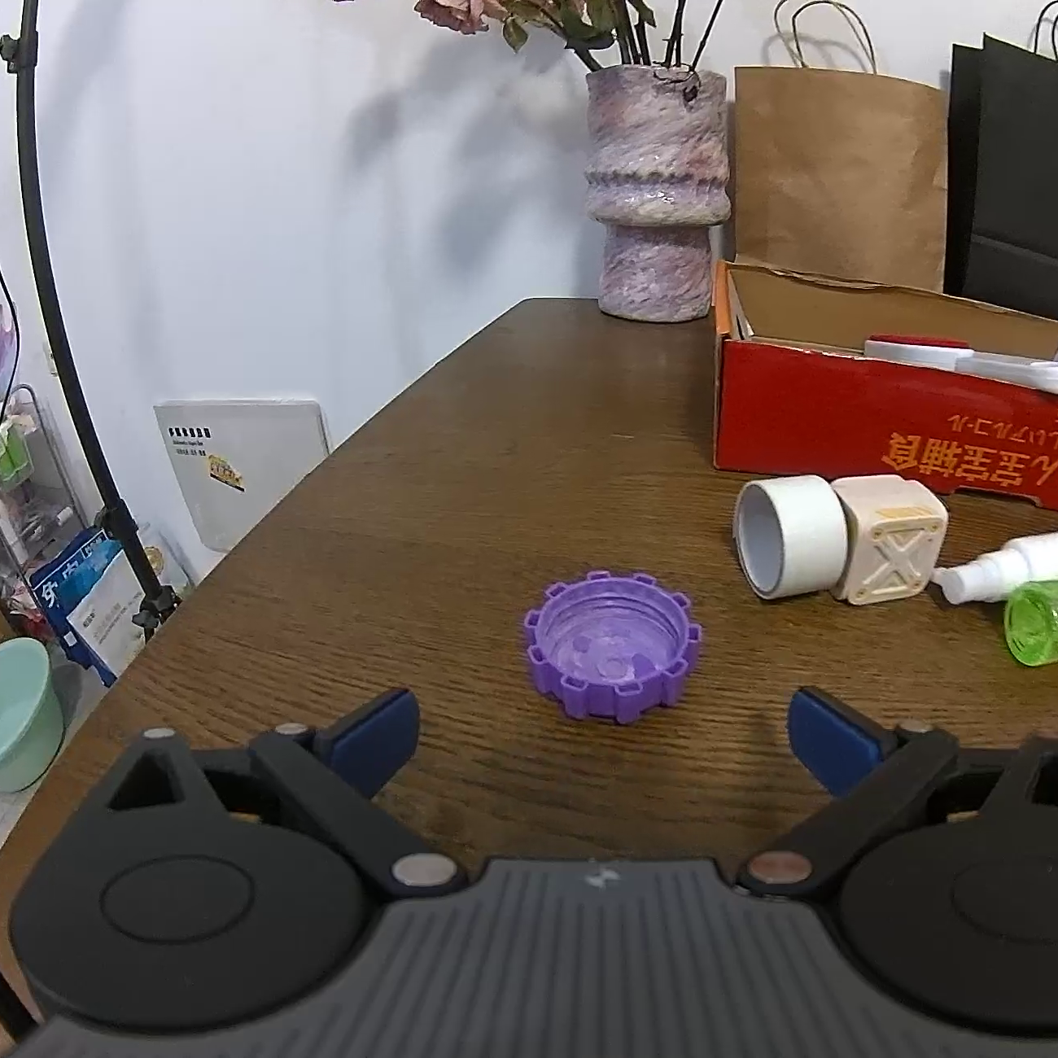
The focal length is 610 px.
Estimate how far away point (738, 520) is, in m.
0.239
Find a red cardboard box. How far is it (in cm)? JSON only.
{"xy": [800, 398], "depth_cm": 27.5}
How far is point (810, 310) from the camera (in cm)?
45.6
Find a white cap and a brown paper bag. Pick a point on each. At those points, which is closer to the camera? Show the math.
White cap: pixel (791, 526), depth ~ 20.1 cm
Brown paper bag: pixel (841, 155), depth ~ 44.5 cm
Compare the depths: 20.1 < 44.5
Closer: white cap
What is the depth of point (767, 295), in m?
0.456
